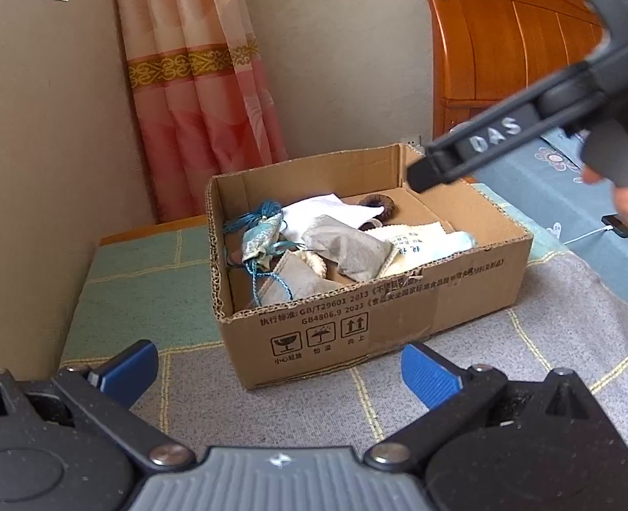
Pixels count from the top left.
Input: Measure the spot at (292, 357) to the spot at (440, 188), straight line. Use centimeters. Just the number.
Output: 25.7
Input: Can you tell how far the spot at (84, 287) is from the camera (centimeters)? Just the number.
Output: 37.2
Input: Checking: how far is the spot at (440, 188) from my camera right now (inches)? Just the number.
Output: 15.7
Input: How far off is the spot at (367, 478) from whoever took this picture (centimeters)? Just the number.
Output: 5.5
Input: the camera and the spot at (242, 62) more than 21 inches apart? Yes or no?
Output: Yes
